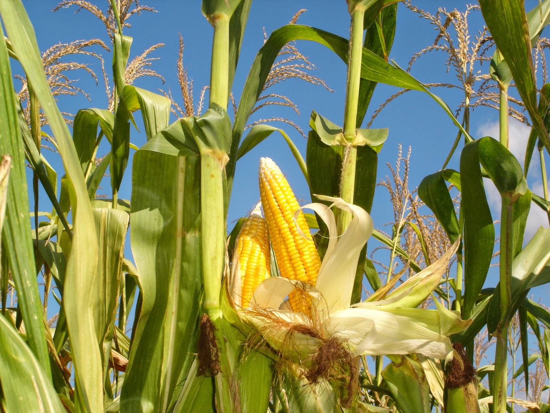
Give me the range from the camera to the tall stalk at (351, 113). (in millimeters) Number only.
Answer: 602
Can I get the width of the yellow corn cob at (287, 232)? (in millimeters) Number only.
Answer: 41
